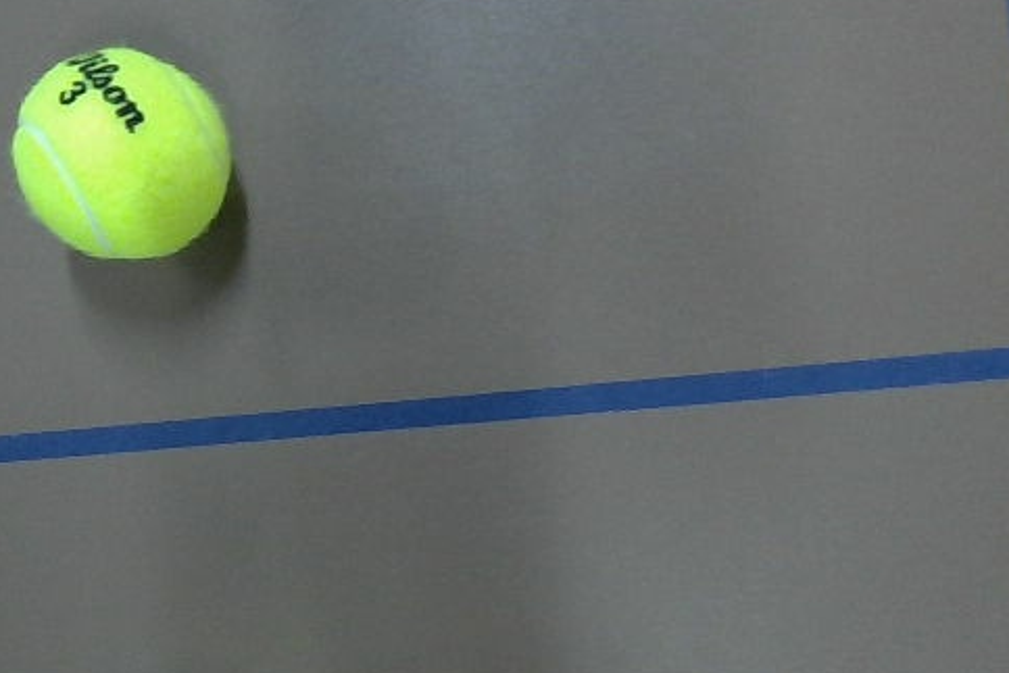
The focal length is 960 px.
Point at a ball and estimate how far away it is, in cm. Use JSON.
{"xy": [121, 140], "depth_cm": 27.1}
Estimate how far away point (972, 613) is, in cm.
29.3
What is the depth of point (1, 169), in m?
0.326
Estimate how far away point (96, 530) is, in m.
0.324
